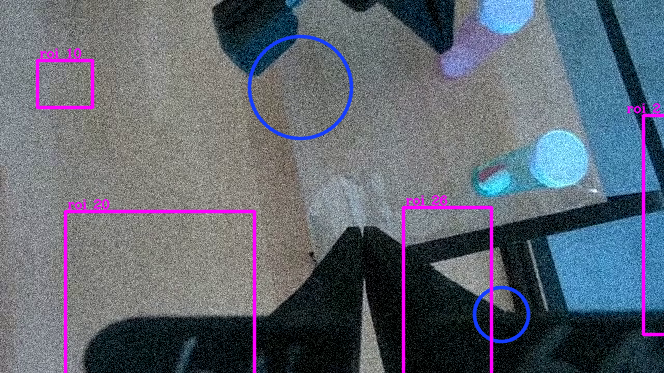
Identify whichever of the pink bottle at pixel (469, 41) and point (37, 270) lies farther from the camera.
Point (37, 270)
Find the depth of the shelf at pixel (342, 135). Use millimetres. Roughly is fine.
212 mm
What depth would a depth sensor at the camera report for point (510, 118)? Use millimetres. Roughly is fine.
225 mm
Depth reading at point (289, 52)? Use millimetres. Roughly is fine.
217 mm
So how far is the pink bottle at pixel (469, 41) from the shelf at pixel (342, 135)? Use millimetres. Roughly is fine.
92 mm
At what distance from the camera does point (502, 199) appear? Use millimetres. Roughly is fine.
215 mm
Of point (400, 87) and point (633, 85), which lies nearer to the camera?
Point (400, 87)
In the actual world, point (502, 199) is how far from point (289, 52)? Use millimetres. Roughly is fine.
168 mm
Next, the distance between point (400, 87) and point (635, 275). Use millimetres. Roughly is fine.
1537 mm
